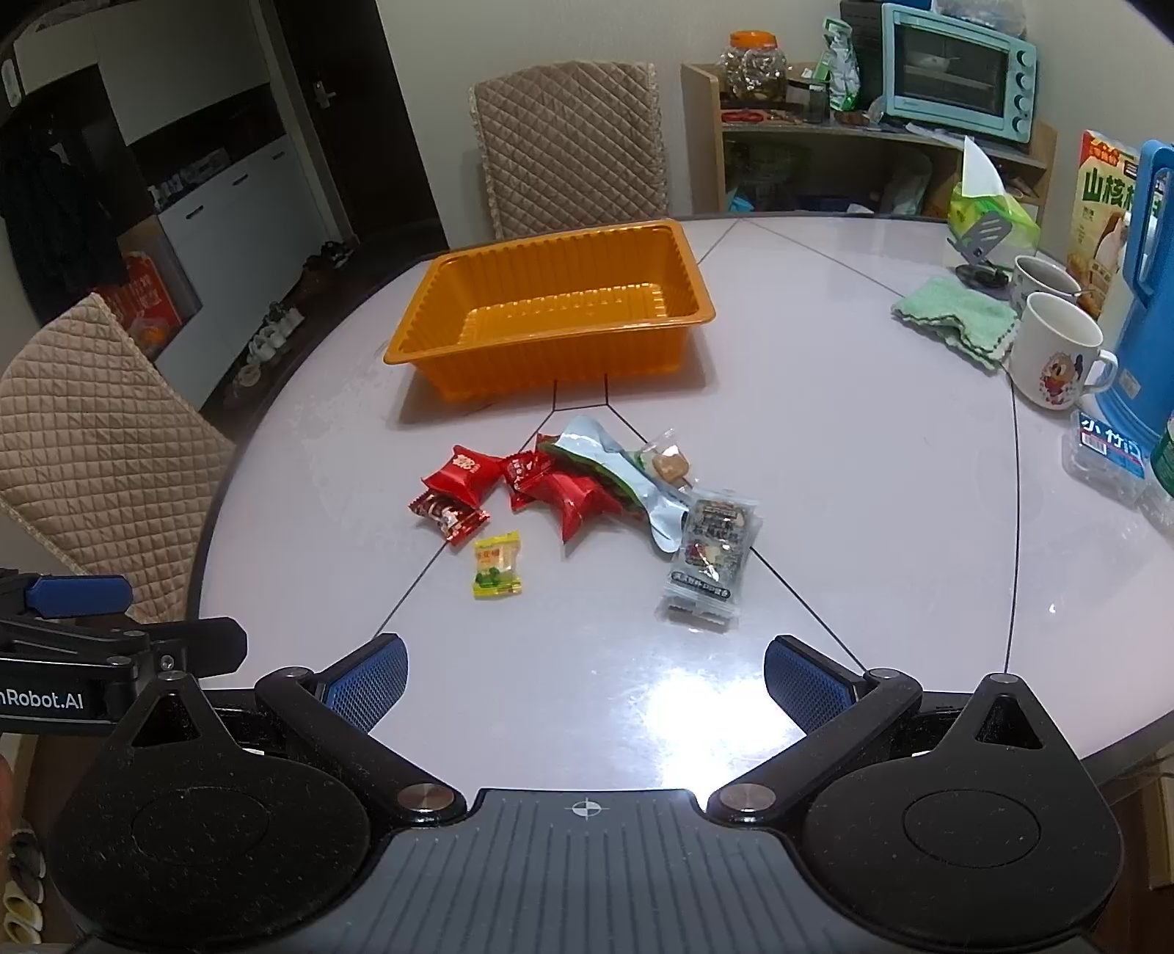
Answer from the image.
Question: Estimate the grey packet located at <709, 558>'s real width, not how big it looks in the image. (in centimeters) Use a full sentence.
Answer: The grey packet located at <709, 558> measures 4.2 cm across.

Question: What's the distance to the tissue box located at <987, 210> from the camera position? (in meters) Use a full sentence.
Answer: The distance from the camera to the tissue box located at <987, 210> is 0.486 m.

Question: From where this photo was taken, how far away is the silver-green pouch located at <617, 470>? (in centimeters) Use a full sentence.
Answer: Along the camera's viewing axis, the silver-green pouch located at <617, 470> is 35.4 cm out.

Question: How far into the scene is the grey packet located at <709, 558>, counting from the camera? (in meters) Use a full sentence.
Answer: In this image, the depth of the grey packet located at <709, 558> is roughly 0.317 m.

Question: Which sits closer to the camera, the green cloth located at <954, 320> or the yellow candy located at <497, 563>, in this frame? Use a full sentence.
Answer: Looking at the green cloth located at <954, 320> and the yellow candy located at <497, 563>, what sits nearer the lens is the yellow candy.

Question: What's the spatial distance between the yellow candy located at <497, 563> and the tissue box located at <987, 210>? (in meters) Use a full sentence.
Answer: The distance separating the yellow candy located at <497, 563> and the tissue box located at <987, 210> is roughly 0.725 m.

